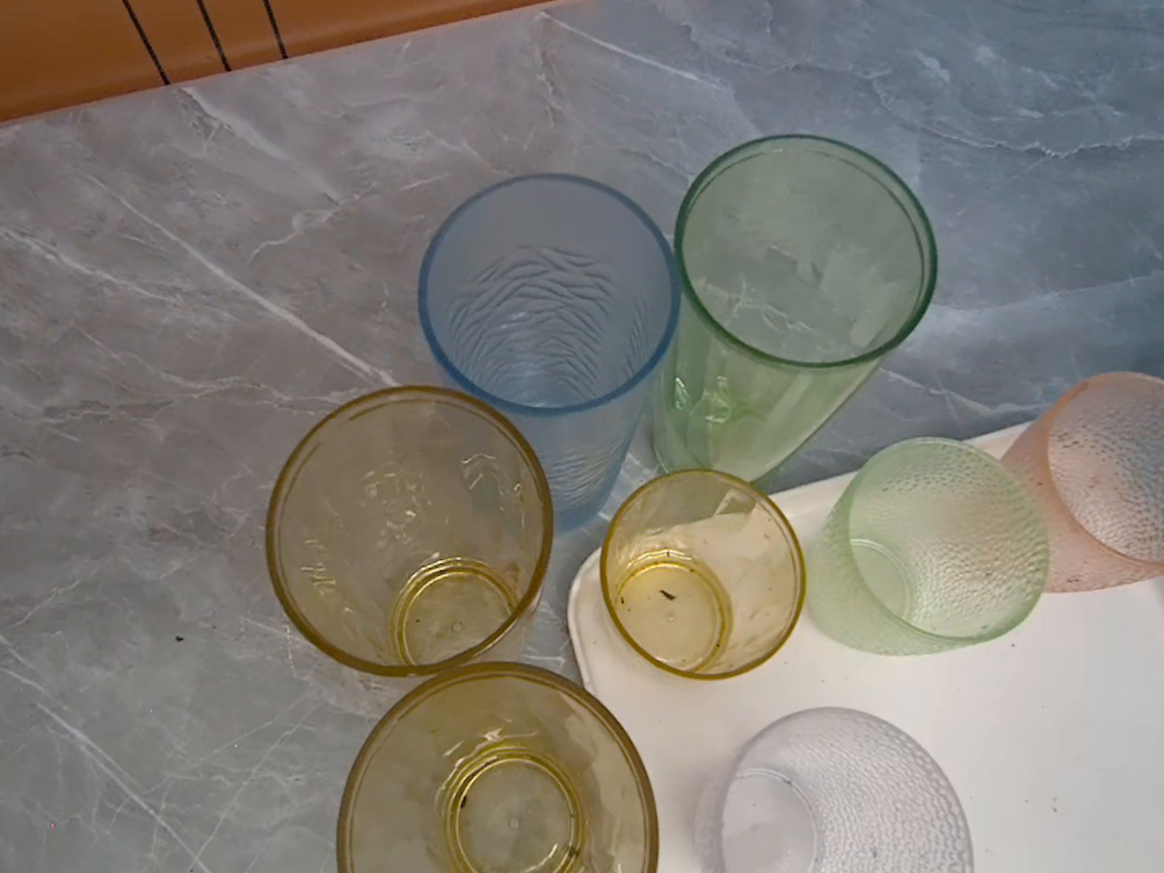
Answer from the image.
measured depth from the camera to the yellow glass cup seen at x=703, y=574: 352 millimetres
